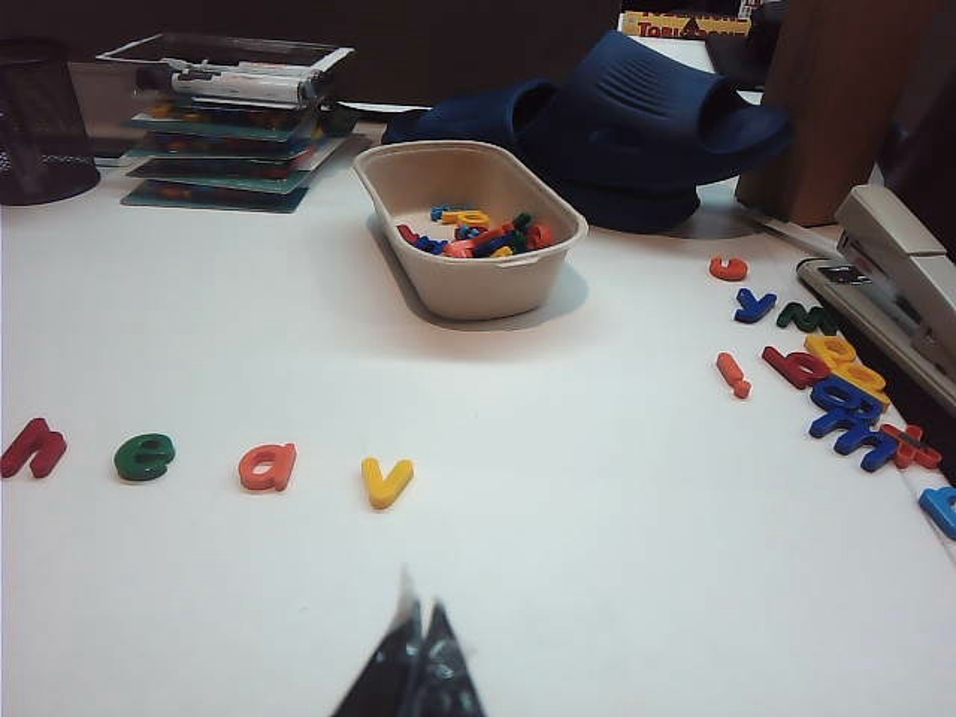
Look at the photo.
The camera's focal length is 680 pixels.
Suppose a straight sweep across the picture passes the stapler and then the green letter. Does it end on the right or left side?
left
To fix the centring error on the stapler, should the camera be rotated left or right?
right
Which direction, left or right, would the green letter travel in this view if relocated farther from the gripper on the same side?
left
